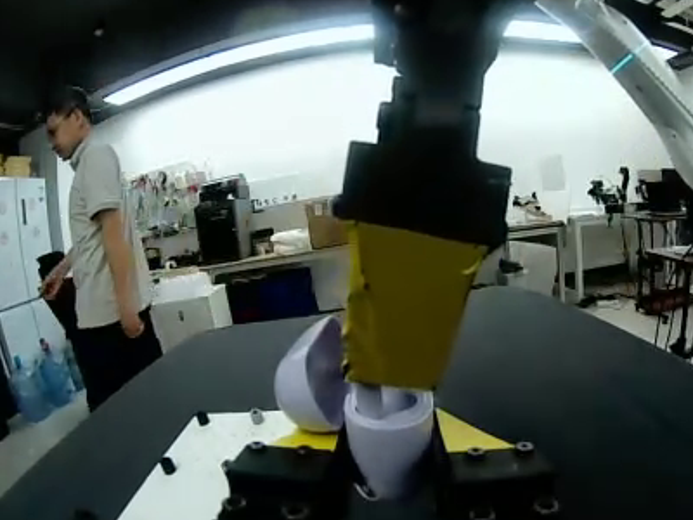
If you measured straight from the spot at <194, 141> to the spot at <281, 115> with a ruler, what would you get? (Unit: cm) 87.8 cm
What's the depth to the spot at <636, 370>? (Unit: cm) 26.4 cm
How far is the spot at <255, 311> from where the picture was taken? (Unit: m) 2.820 m
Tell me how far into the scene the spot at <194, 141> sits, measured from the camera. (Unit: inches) 123.8 in
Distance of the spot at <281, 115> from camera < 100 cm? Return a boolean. False
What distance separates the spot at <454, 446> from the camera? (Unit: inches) 3.3 in
